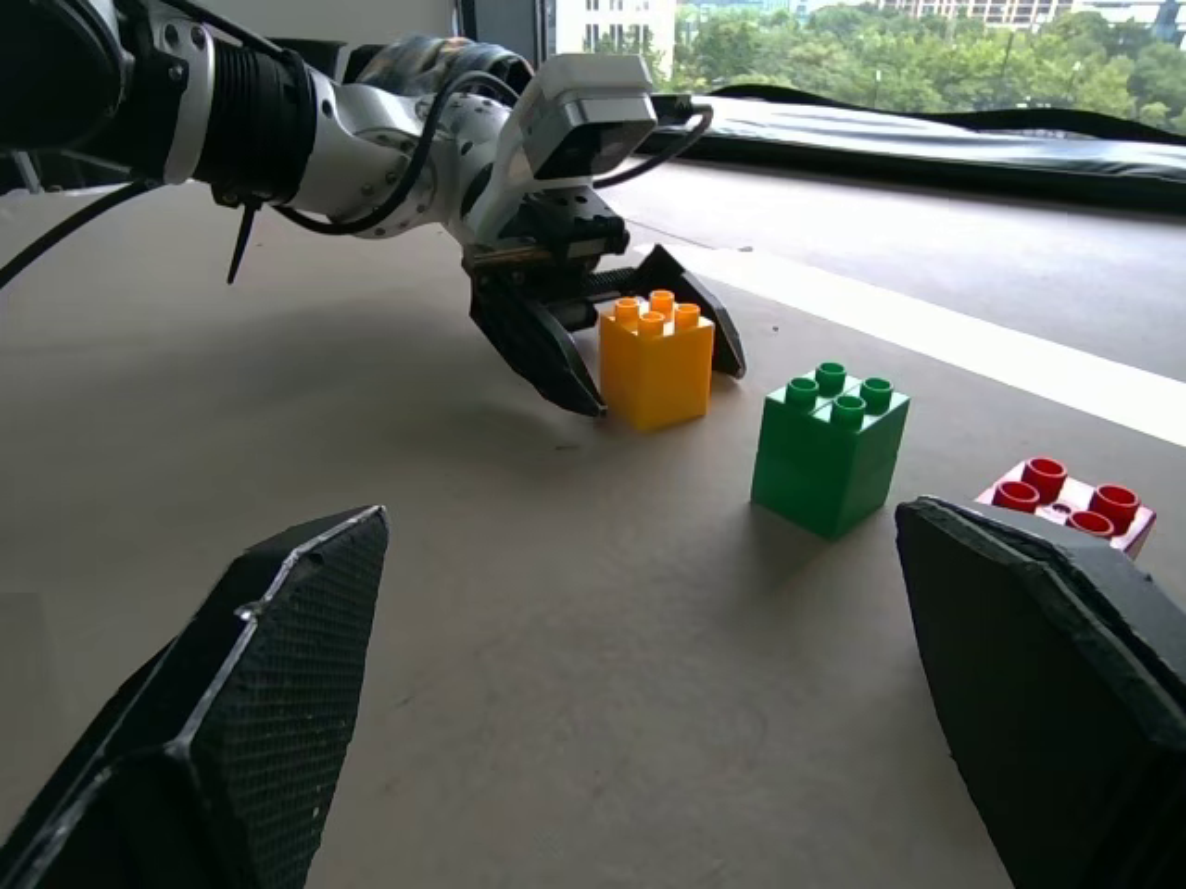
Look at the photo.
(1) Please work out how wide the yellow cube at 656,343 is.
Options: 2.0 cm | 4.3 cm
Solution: 4.3 cm
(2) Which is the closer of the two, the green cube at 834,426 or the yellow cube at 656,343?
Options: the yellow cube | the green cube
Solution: the green cube
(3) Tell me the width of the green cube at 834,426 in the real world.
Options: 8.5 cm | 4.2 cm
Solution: 4.2 cm
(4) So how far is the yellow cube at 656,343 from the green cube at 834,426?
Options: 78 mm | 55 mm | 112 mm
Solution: 78 mm
